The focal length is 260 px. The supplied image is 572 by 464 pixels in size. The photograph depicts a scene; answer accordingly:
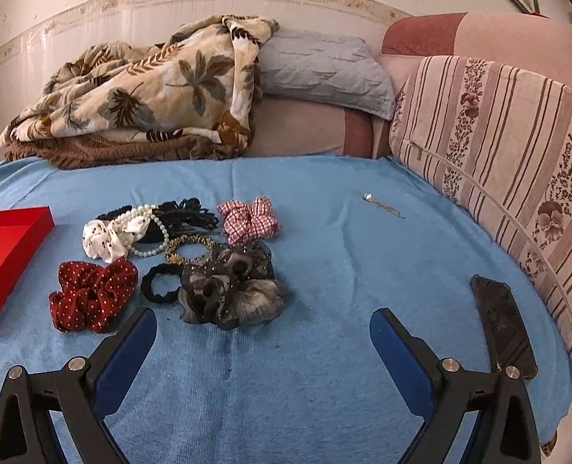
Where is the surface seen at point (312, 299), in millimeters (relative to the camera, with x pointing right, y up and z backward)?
(27, -67, -249)

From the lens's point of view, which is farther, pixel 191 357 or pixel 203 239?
pixel 203 239

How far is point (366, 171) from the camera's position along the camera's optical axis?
0.581 metres

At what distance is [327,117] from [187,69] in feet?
1.205

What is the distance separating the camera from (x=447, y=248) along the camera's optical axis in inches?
13.74

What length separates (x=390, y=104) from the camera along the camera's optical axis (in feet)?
1.962

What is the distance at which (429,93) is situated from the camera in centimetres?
48.1

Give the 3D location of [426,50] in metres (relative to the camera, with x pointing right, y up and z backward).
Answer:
(0.430, 0.530, -0.534)

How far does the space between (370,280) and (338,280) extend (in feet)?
0.130

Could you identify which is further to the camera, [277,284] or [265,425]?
[277,284]

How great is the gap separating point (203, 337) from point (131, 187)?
1.136 ft

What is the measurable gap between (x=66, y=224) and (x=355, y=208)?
476 millimetres

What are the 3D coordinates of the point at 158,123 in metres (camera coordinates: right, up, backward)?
(-0.281, 0.246, -0.488)

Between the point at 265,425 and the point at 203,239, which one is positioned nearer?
the point at 265,425

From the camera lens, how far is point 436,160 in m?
0.493

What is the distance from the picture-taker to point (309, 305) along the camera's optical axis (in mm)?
242

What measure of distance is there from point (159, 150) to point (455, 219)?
2.150 ft

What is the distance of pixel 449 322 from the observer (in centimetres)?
23.1

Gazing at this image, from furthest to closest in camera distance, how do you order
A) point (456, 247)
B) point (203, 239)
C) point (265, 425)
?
point (456, 247) > point (203, 239) > point (265, 425)

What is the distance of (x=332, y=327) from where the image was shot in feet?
0.728

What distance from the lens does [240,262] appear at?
214mm

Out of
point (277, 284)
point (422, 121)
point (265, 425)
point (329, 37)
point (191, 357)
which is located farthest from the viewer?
point (329, 37)

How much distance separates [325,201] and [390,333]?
0.348 m
